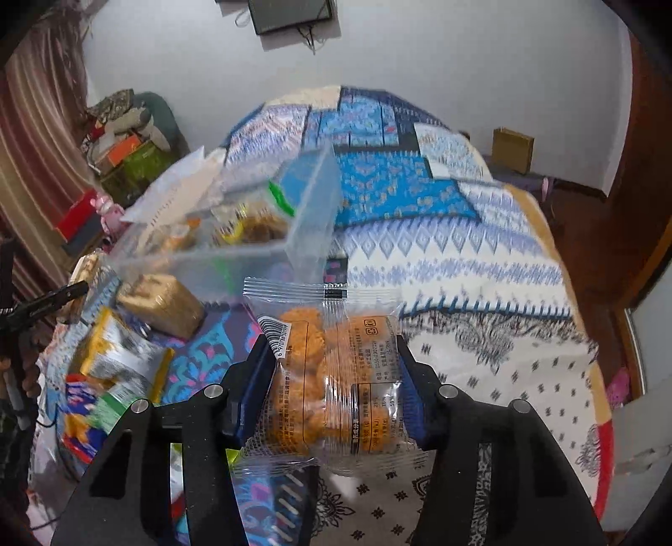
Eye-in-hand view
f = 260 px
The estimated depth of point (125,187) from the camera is 1.192 metres.
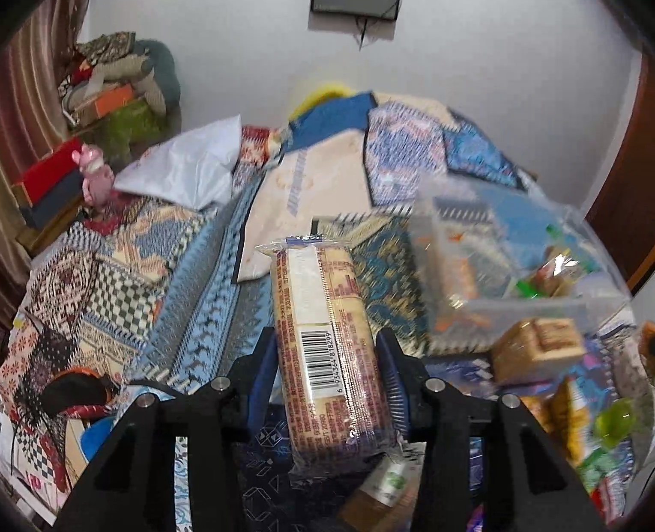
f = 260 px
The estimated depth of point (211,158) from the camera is 0.661 metres.
